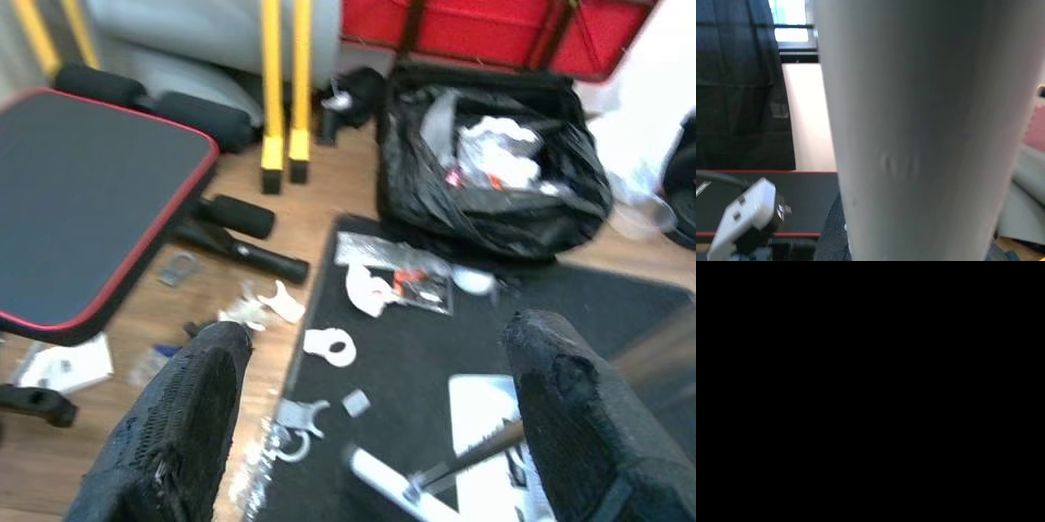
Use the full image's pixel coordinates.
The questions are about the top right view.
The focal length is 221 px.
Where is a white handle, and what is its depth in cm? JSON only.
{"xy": [925, 131], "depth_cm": 6.4}
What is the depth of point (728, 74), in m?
0.778
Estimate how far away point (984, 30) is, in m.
0.054
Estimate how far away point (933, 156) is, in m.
0.066
